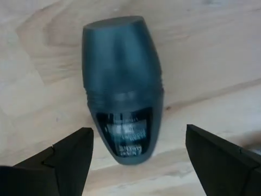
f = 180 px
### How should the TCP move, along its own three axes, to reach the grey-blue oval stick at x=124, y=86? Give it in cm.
0.9 centimeters to the left, 2.7 centimeters up and 0.3 centimeters forward

